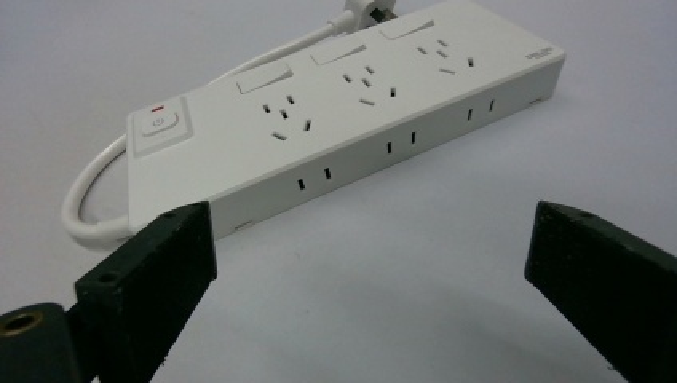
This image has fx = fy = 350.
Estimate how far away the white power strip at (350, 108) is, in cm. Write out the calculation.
True span ≈ 20.6 cm
Edge pixels: (130, 192), (536, 38)
Span in pixels = √((536 - 130)² + (192 - 38)²) = 434 px
Depth = focal length × true span / span in pixels = 350 × 20.6 / 434 = 16.6 cm
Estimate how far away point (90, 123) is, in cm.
22.9
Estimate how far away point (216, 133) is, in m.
0.163
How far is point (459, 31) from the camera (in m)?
0.188
